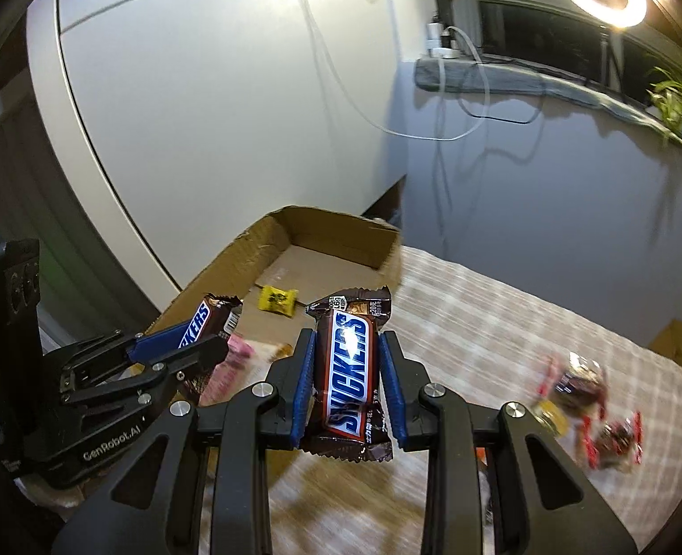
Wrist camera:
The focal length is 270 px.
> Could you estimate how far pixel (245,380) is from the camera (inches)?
Pixel (245,380) sits about 7.7 inches away.
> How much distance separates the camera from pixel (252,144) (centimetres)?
Maybe 33.1 centimetres.
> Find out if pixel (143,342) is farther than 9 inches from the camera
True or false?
false
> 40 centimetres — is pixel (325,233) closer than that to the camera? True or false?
true
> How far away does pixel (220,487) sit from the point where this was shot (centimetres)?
Around 4.1 centimetres.
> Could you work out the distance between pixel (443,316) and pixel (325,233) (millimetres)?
Approximately 161 millimetres.
